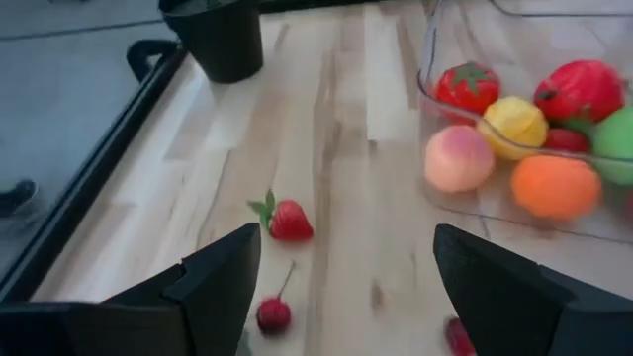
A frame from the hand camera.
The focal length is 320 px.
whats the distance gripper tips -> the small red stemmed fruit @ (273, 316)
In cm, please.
12.5 cm
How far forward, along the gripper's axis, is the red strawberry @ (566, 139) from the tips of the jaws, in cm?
14.4 cm
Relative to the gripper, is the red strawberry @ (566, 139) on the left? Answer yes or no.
no
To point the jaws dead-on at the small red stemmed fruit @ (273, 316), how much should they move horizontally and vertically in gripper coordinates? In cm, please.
left by 4.0 cm, then down by 9.7 cm
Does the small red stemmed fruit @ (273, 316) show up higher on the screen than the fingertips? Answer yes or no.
no
